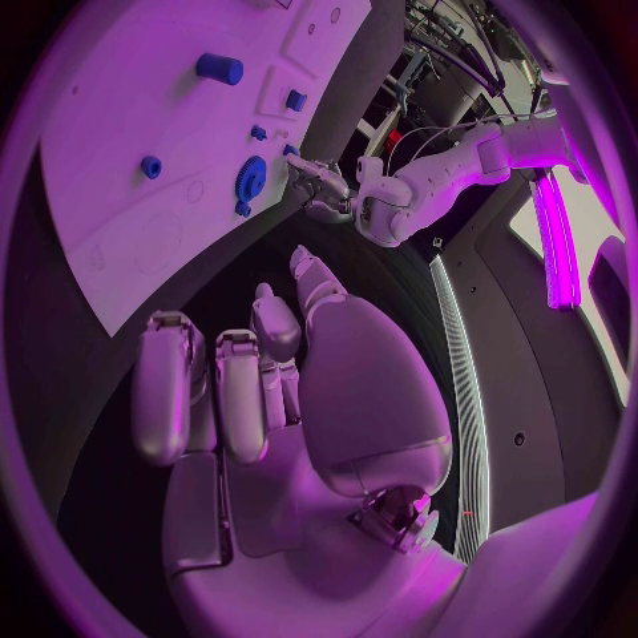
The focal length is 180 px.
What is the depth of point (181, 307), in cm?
26.2
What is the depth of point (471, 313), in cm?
151.1
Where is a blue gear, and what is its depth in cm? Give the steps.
Position in the image: (251, 180)
Edge pixels: (242, 201), (261, 157)
Apparent span = sqrt((261 - 242)^2 + (201 - 157)^2) = 48 px
Physical span: about 6.0 cm
Distance from the camera = focal length * physical span / apparent span = 180 * 6.0 / 48 = 22.5 cm
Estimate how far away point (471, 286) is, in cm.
167.4
